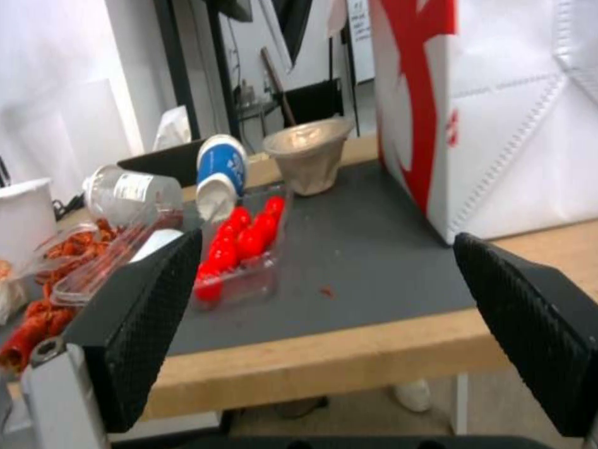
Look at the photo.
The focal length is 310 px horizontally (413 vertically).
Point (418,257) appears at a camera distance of 26.8 cm.
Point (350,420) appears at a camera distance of 107.2 cm.
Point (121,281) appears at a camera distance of 8.7 cm.
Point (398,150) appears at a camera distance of 36.3 cm.
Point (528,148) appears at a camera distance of 24.4 cm.
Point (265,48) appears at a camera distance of 254.6 cm.
